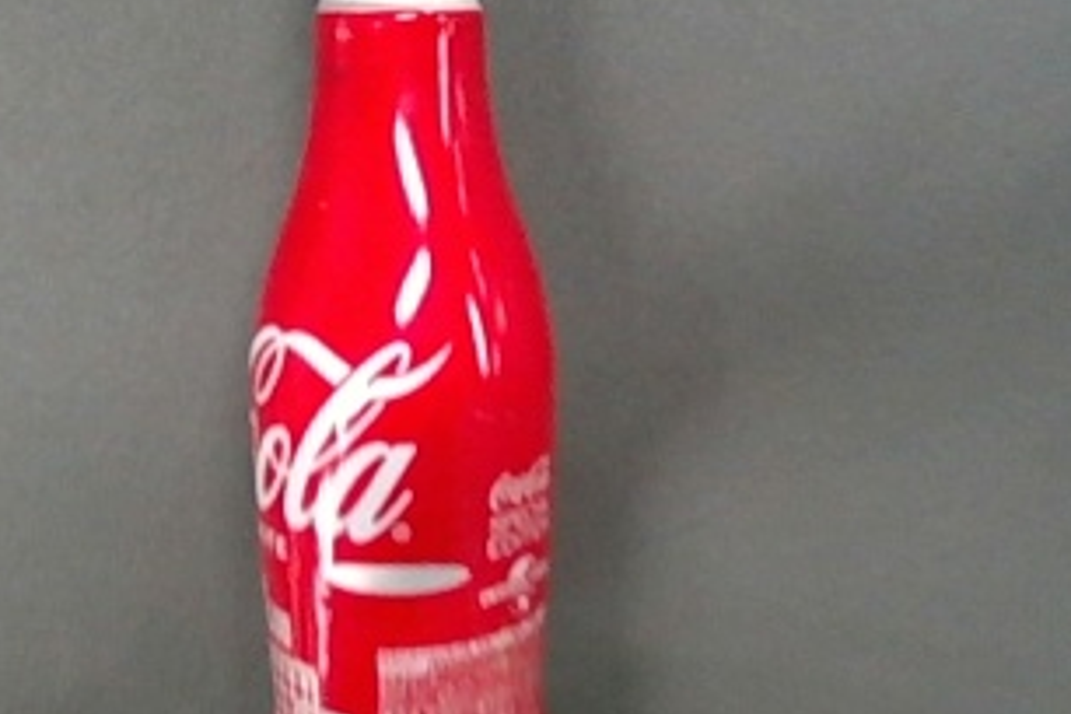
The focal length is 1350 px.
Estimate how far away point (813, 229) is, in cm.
25.4
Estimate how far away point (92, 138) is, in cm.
24.9
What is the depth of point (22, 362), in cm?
25.8
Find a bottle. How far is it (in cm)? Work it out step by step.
Pixel: (404, 358)
Edges: (253, 430), (551, 430)
Apparent size = 551 - 253 = 298 px
Actual size ≈ 4.8 cm
Distance from the camera = focal length * actual size / apparent size = 1350 * 4.8 / 298 = 21.7 cm
